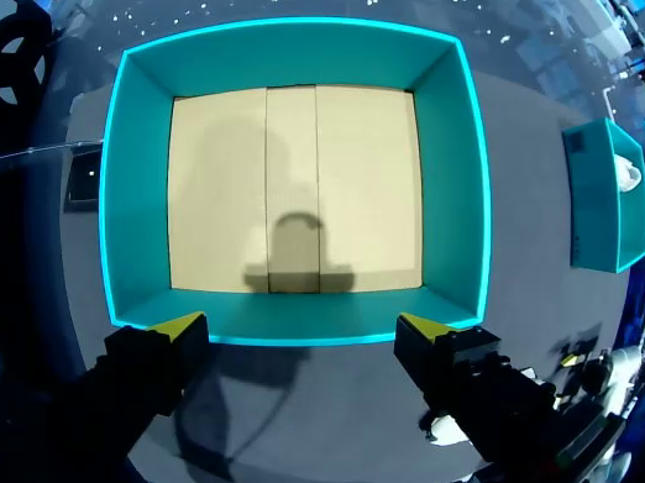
[INFO] camera-nearest of the surface at <139, 235> and the surface at <426, 266>: the surface at <139, 235>
[INFO] shallower of the surface at <298, 45> and the surface at <409, 268>: the surface at <298, 45>
[INFO] dist the surface at <367, 365> to the surface at <139, 235>: 35.6 cm
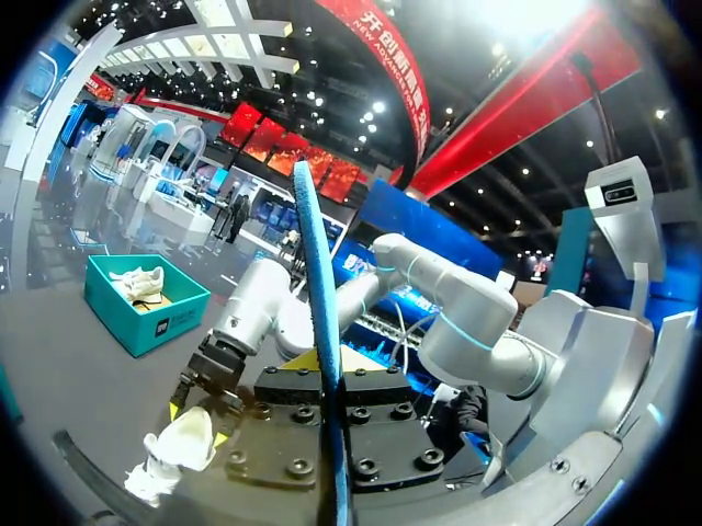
[INFO] camera-nearest of the surface at <536, 203> and the surface at <173, 365>: the surface at <173, 365>
[INFO] shallower of the surface at <205, 117> and the surface at <490, 138>: the surface at <490, 138>
[INFO] dist the surface at <205, 117> to the surface at <490, 138>: 789.5 cm
